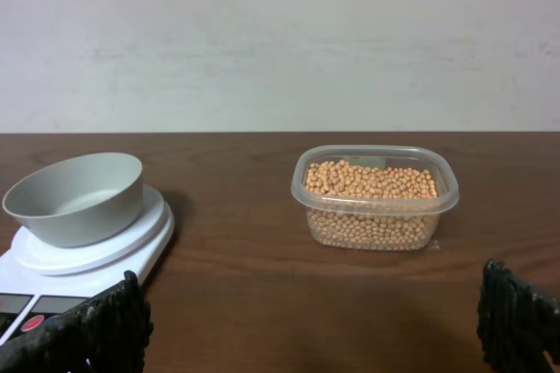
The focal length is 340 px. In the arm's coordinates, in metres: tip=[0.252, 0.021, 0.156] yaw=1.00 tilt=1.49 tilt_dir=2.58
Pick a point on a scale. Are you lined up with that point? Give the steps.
Scale: at (44, 278)
Spot straight below the gripper: below the picture
Offset right in the picture ≈ -0.244 m
Offset up in the picture ≈ 0.155 m
Picture right, in the arm's axes = (cos(yaw), sin(yaw)) = (cos(1.00), sin(1.00)) = (0.540, 0.841)
Picture up, in the arm's axes = (-sin(yaw), cos(yaw)) = (-0.841, 0.540)
Move = offset right × picture right + offset up × picture up = -0.244 × (0.540, 0.841) + 0.155 × (-0.841, 0.540) = (-0.262, -0.122) m
Target = tip + move = (0.252, 0.021) + (-0.262, -0.122) = (-0.010, -0.101) m
Distance to move = √((-0.262)² + (-0.122)²) = 0.289 m
Lined up (within 0.02 m)? 0.289 ≥ 0.02, so no
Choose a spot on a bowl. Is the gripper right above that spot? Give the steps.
Bowl: at (51, 203)
Spot straight below the gripper: below the picture
Offset right in the picture ≈ -0.275 m
Offset up in the picture ≈ 0.230 m
Picture right, in the arm's axes = (cos(yaw), sin(yaw)) = (cos(1.00), sin(1.00)) = (0.540, 0.841)
Picture up, in the arm's axes = (-sin(yaw), cos(yaw)) = (-0.841, 0.540)
Move = offset right × picture right + offset up × picture up = -0.275 × (0.540, 0.841) + 0.230 × (-0.841, 0.540) = (-0.342, -0.107) m
Target = tip + move = (0.252, 0.021) + (-0.342, -0.107) = (-0.090, -0.086) m
Distance to move = √((-0.342)² + (-0.107)²) = 0.358 m
Lined up (within 0.02 m)? 0.358 ≥ 0.02, so no
